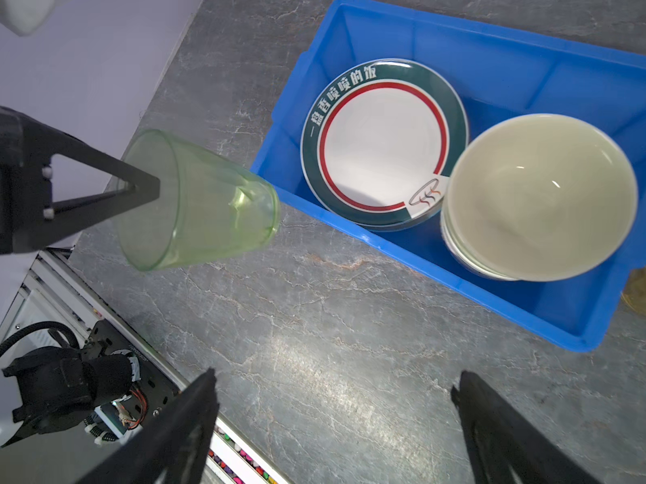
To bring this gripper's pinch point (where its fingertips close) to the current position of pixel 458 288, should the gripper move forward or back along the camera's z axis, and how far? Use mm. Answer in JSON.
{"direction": "forward", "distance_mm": 142}

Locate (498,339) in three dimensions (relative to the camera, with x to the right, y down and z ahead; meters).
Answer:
(0.203, 0.105, 0.306)

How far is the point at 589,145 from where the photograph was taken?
0.18 meters

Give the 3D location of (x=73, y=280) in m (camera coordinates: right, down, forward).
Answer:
(-0.462, 0.067, 0.535)

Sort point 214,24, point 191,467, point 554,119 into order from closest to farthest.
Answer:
1. point 191,467
2. point 554,119
3. point 214,24

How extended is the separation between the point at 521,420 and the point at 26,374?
1.527ft

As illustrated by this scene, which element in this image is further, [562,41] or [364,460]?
[364,460]

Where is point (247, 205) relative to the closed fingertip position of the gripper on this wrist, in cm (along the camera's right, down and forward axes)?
(-5.8, -7.3, 10.5)

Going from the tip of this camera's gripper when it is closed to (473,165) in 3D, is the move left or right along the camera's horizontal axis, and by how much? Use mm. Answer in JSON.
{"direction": "right", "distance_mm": 118}

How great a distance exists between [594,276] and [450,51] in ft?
0.85

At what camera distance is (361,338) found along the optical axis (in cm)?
35.5

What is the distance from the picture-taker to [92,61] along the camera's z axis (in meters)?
0.47

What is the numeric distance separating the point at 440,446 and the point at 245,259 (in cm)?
33.9

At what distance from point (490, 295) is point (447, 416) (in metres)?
0.17

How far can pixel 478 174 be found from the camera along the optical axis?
0.22 m

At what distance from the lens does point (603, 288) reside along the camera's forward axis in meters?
0.20

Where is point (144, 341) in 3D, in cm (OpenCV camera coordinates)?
(-28.9, 15.1, 46.6)

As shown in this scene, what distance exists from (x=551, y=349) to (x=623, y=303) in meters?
0.09

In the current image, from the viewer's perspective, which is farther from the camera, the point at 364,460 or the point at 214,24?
the point at 214,24

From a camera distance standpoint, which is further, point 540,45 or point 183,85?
point 183,85

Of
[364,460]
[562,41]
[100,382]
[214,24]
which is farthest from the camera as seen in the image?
[214,24]

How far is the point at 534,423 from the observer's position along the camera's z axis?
11.27 inches

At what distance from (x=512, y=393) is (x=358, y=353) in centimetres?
17.6

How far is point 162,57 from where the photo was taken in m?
0.53

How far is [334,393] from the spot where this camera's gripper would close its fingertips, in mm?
295

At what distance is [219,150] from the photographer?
0.47 metres

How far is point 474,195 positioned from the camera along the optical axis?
225 millimetres
